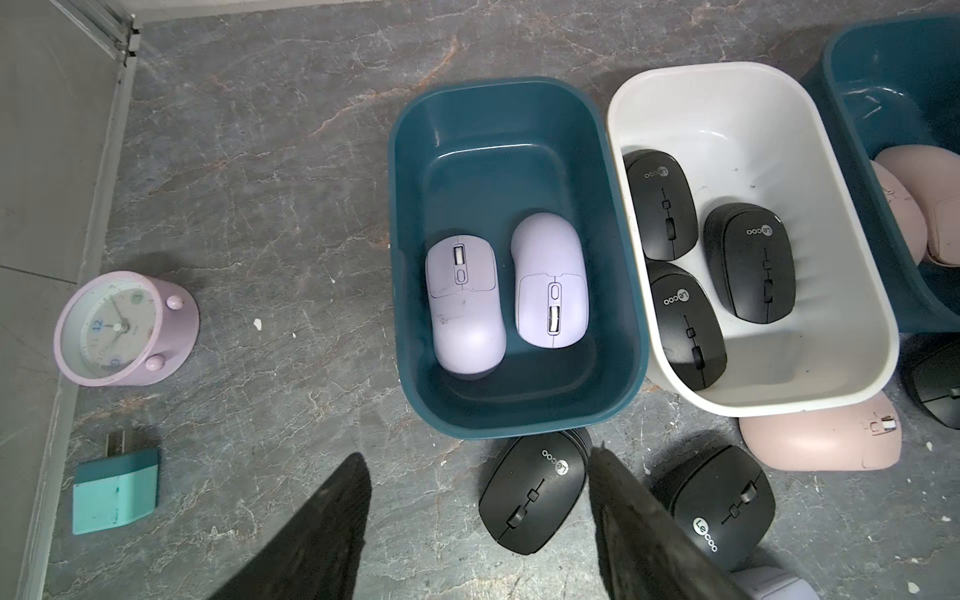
[request] How far does the teal bin at (498, 151) sit from the gripper fingertips in millimetres?
[reply] I estimate 282mm.
[request] Say whether the round lilac clock is less than 200mm from the pincer tips. True or false?
[reply] False
[request] Need the left-right offset of the teal box at (115, 484) wrt the fingertips. Answer in millimetres.
[reply] 261mm to the left or so.
